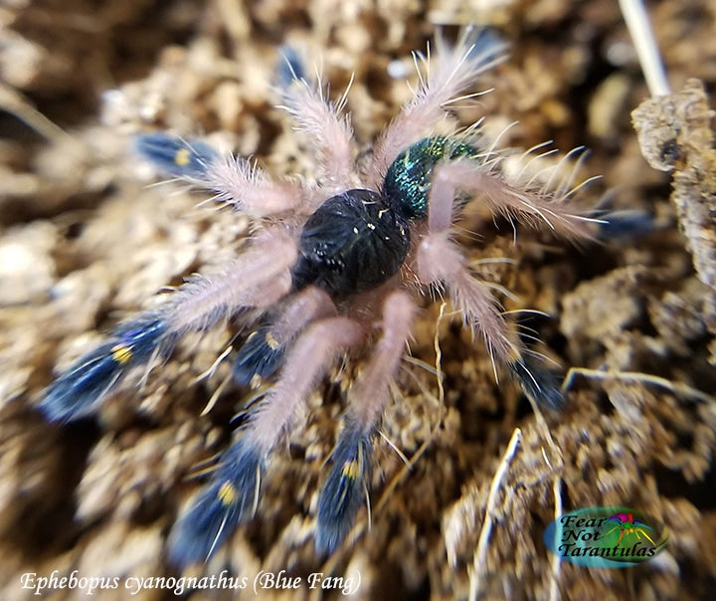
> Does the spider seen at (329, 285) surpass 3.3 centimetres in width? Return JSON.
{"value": false}
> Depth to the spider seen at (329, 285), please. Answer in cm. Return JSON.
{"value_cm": 3.1}
